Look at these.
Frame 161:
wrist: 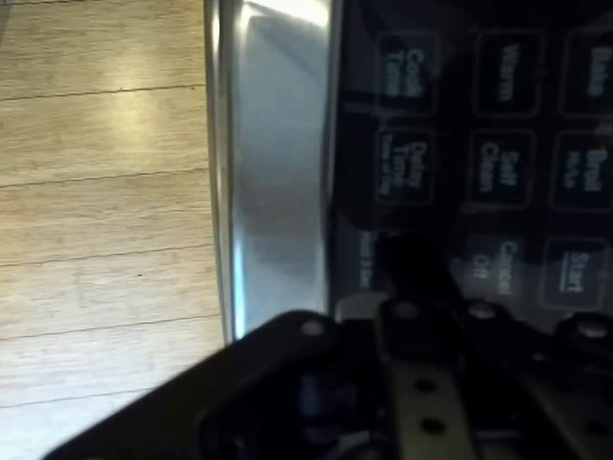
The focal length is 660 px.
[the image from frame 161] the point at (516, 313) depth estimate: 7 inches
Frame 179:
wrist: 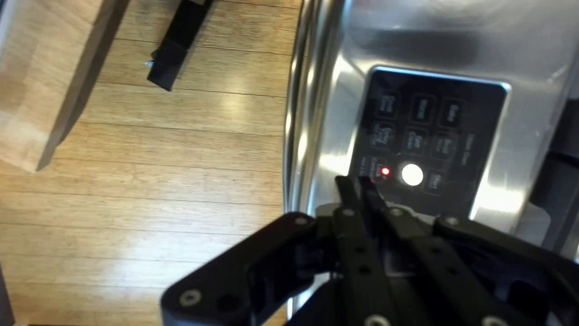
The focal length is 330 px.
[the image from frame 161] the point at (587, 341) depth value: 5 inches
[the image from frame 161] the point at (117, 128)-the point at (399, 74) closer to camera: The point at (399, 74)
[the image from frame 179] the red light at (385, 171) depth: 10 inches
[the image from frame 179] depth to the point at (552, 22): 8 inches
